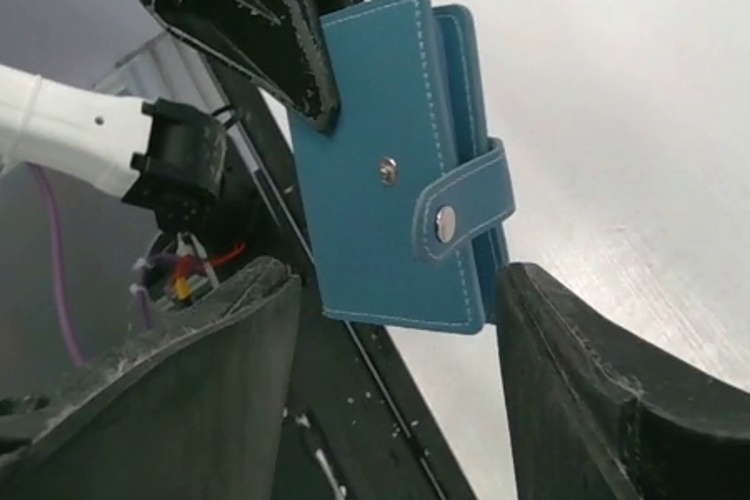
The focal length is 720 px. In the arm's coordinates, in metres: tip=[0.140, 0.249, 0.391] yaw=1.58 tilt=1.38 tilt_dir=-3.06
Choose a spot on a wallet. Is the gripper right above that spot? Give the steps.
Wallet: pixel (404, 175)
Going straight down, the gripper lands at: (603, 474)
Offset right in the picture ≈ -0.018 m
Offset up in the picture ≈ 0.052 m
Picture right, in the arm's axes = (cos(yaw), sin(yaw)) = (cos(1.58), sin(1.58)) = (-0.009, 1.000)
Picture up, in the arm's axes = (-sin(yaw), cos(yaw)) = (-1.000, -0.009)
Move = offset right * picture right + offset up * picture up = -0.018 * (-0.009, 1.000) + 0.052 * (-1.000, -0.009) = (-0.052, -0.018) m
Target = tip + move = (0.140, 0.249) + (-0.052, -0.018) = (0.088, 0.231) m
Length of the move = sqrt((-0.052)^2 + (-0.018)^2) = 0.055 m
Lined up (within 0.02 m)? 0.055 >= 0.02, so no
